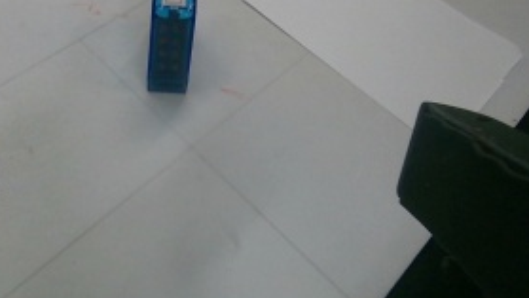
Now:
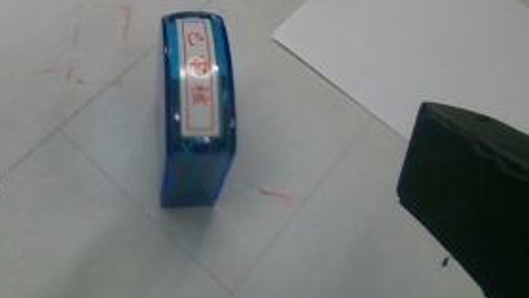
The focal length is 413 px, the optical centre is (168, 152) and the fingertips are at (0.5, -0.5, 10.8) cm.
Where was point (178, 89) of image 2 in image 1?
out of view
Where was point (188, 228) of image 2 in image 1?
[166, 106]
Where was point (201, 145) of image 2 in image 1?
[173, 11]
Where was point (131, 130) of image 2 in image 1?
[131, 44]
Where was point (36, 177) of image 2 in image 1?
[61, 66]
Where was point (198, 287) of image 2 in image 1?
[168, 141]
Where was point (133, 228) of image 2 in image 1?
[126, 103]
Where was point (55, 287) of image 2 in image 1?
[67, 132]
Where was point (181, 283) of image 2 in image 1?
[155, 138]
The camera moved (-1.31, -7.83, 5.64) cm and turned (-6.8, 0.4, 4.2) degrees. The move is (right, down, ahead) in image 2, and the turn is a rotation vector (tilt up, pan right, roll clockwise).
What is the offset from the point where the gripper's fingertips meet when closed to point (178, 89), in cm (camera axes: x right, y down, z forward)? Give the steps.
Same point in image 1: out of view, so can't triangulate
Depth by eye ≈ 11.7 cm
Right of the camera = (x − centre x) × depth ÷ focal length = (178 − 168) × 11.7 ÷ 413 = 0.3 cm
Down from the camera = (y − centre y) × depth ÷ focal length = (89 − 152) × 11.7 ÷ 413 = -1.8 cm
Offset = (right, down, depth) − fingertips = (0.3, -1.8, 11.7) − (0.5, -0.5, 10.8) = (-0.2, -1.3, 0.9) cm
Would the fingertips close on that exact spot? maybe
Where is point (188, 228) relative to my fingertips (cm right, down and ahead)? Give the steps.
Same point in image 1: (166, 106)
Lens distortion: small
With the camera's turn undone = (166, 106) rotated by (6.8, -0.4, -4.2) degrees = (158, 56)
Shift in y = 56 − 228 = -172 px
Pixels from centre = 56 − 152 = -96 px
Depth = (focal length × move down − pixels from centre × move ahead) ÷ shift = (413 × (-7.83) − (-96) × 5.64) ÷ (-172) = (-3233.79 − (-541.44)) ÷ (-172) = -2692.35 ÷ (-172) = 15.7 cm
Right of the camera = (x − centre x) × depth ÷ focal length = (188 − 168) × 15.7 ÷ 413 = 0.8 cm
Down from the camera = (y − centre y) × depth ÷ focal length = (228 − 152) × 15.7 ÷ 413 = 2.9 cm
Offset = (right, down, depth) − fingertips = (0.8, 2.9, 15.7) − (0.5, -0.5, 10.8) = (0.3, 3.4, 4.9) cm
Would the fingertips close on that exact spot? no
